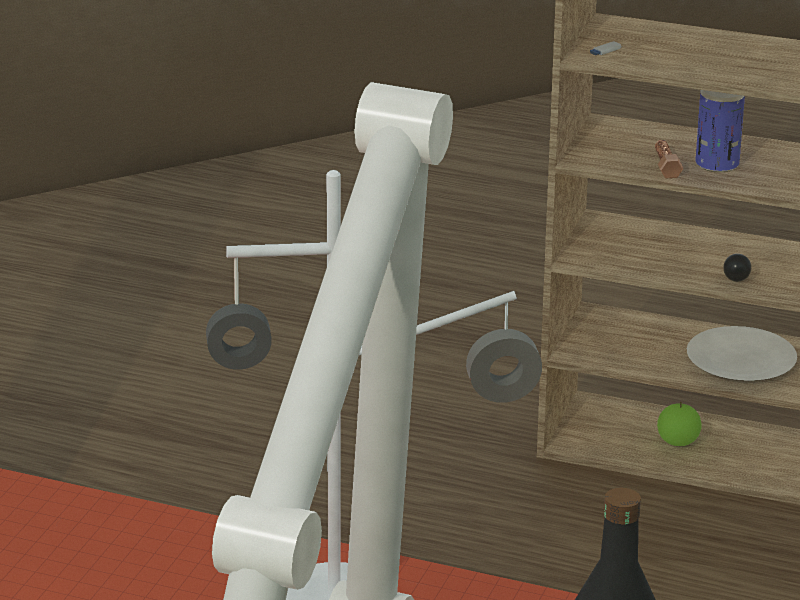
Input: Say which is nearer to the lens: the surface at 333,578 or the surface at 400,504.
Output: In the depth comparison of the surface at 333,578 and the surface at 400,504, the closer one is the surface at 400,504.
Input: Where along the depth axis is the surface at 39,250, counting from the camera (feet)? Round it.
Output: In this image, the depth of the surface at 39,250 is roughly 16 ft.
Input: distance camera the surface at 345,527
Report lengths in feet. Round it.
Output: Relative to the camera, the surface at 345,527 sits at a depth of 13 ft.
Input: Tell me how far into the scene the surface at 588,581 sits, measured from the camera. Report lengths in feet. Round it.
Output: Measured from the camera, the surface at 588,581 is 7 ft away.
Input: Please tell me the depth of the surface at 571,584 as seen from the camera. Report lengths in feet. Round it.
Output: Relative to the camera, the surface at 571,584 sits at a depth of 13 ft.
Input: What distance separates the surface at 606,599 from the camera (feet)? Round it.
Output: The camera depth at the surface at 606,599 is 7 ft.
Input: distance from the surface at 606,599 to the surface at 345,527 (feet)? Round it.
Output: The surface at 345,527 lies at a distance from the surface at 606,599 of about 6 ft.
